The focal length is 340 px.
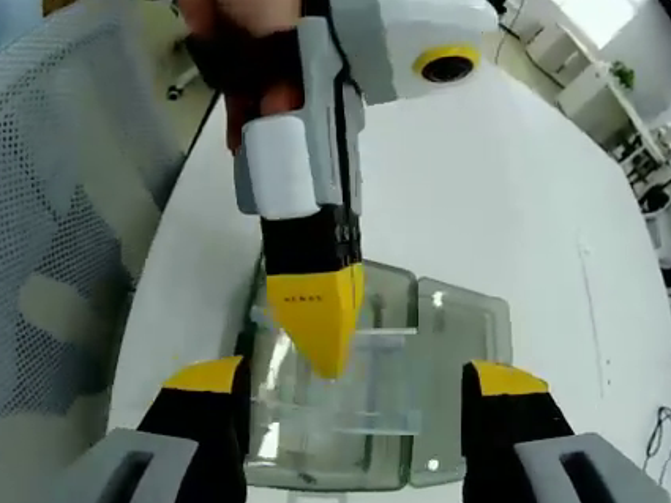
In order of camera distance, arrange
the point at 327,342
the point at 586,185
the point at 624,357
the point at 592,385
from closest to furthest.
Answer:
1. the point at 327,342
2. the point at 592,385
3. the point at 624,357
4. the point at 586,185

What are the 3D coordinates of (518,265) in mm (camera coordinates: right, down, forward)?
(224, 22, 369)

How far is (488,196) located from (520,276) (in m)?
0.114

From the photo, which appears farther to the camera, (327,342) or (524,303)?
(524,303)

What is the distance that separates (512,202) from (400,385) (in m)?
0.323

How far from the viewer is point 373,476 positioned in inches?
7.29

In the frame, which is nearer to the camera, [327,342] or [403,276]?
[327,342]

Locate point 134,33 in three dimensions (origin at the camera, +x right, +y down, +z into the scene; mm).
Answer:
(-136, -137, 155)

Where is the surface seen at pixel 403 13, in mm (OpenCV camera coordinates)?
(21, -77, 87)

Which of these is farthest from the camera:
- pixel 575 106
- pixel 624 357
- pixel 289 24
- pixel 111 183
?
pixel 575 106

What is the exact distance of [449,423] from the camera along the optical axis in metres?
0.229

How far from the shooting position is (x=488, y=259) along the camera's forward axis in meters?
0.351

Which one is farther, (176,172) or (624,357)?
(624,357)

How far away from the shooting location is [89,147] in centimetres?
17.9

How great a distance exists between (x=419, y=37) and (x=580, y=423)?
0.466 metres

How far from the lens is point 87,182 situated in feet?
0.629

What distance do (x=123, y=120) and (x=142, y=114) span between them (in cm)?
1.7

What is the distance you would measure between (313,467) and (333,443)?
0.024 metres

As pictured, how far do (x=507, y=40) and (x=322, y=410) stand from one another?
4.811 meters

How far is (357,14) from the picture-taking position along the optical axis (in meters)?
0.088

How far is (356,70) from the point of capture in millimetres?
121

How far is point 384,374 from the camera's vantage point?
0.799ft

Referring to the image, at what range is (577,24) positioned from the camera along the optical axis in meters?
2.941
